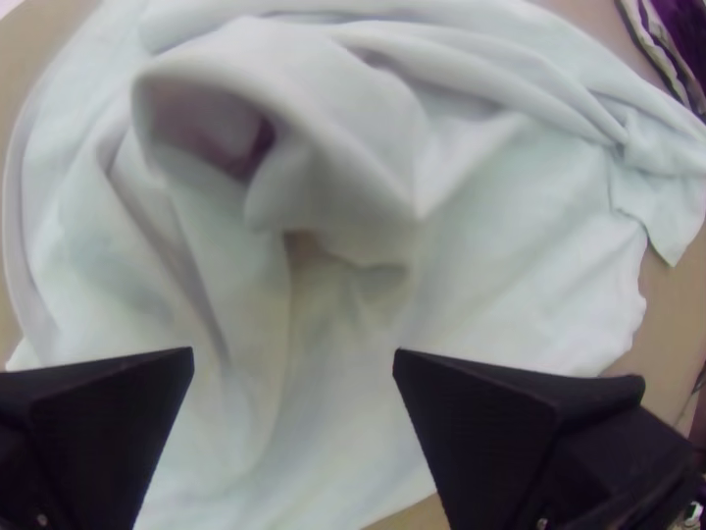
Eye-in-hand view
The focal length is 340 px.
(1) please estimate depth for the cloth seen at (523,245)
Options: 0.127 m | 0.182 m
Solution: 0.182 m
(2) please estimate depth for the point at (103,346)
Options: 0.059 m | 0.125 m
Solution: 0.125 m
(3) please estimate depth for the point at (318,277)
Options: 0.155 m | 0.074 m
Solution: 0.155 m
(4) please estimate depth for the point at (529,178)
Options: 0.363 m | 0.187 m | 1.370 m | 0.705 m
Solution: 0.187 m
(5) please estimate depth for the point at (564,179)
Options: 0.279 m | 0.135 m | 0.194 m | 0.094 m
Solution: 0.194 m
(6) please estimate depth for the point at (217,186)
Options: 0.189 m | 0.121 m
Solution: 0.121 m
